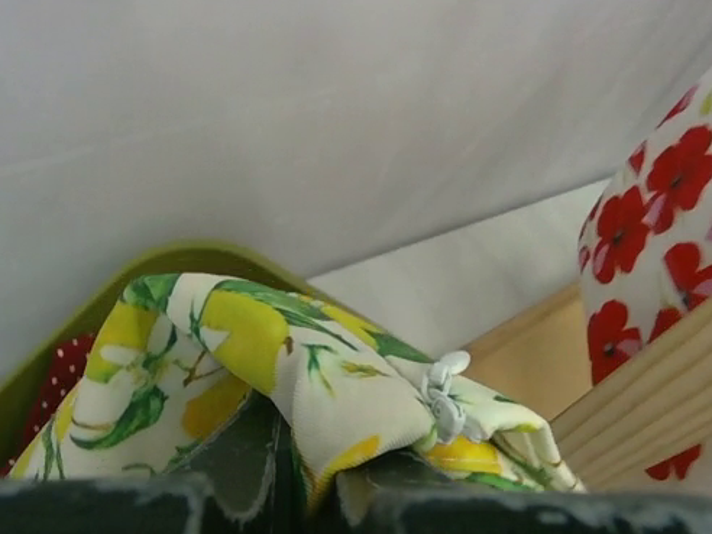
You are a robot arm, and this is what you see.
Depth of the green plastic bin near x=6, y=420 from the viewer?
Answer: Roughly 365mm from the viewpoint.
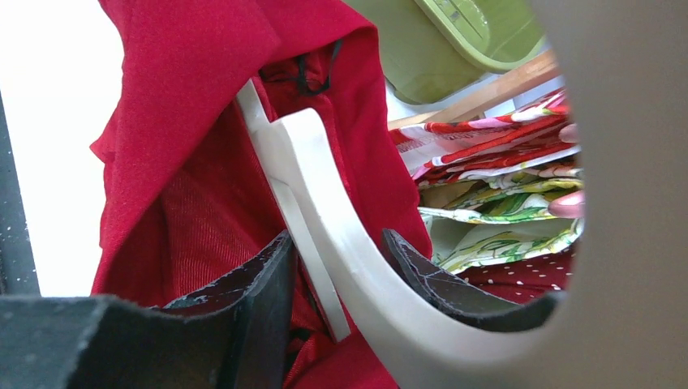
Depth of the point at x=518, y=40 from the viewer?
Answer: Roughly 488mm from the viewpoint.
